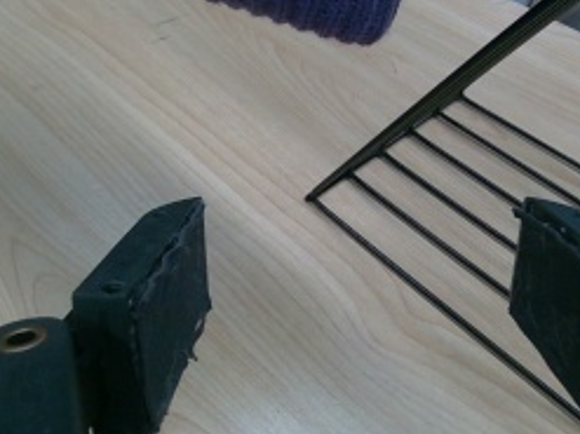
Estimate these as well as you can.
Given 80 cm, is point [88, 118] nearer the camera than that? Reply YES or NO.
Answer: YES.
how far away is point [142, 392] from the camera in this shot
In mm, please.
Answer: 72
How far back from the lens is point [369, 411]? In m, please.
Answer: 0.229
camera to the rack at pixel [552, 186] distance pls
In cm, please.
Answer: 31.7
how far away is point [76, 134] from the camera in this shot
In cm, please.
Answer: 33.1
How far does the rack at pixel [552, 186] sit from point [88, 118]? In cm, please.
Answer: 30.6
